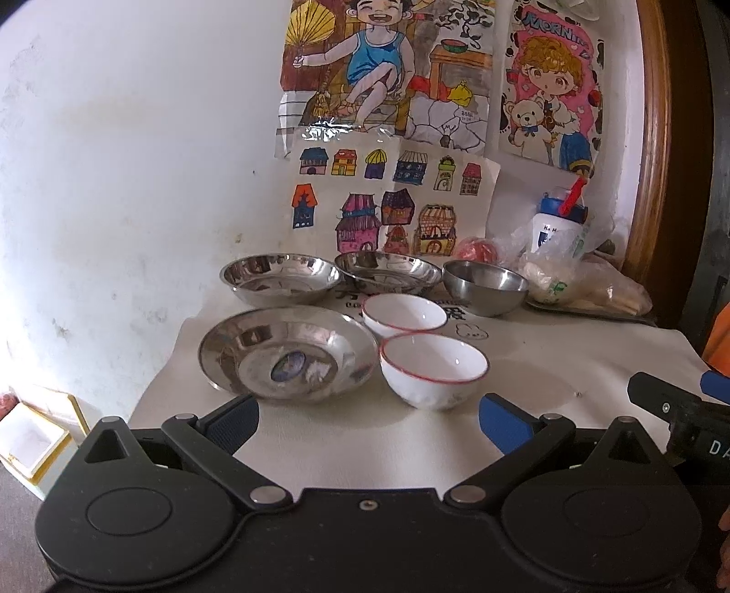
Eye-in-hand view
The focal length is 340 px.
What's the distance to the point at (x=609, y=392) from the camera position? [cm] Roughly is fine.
29 centimetres

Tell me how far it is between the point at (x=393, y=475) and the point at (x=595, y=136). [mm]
760 millimetres

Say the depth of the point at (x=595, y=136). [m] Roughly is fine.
0.54 metres

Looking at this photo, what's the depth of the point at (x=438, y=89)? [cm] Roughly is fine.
50 centimetres

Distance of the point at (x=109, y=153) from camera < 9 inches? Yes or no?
No

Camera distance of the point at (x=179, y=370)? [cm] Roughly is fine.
26 centimetres

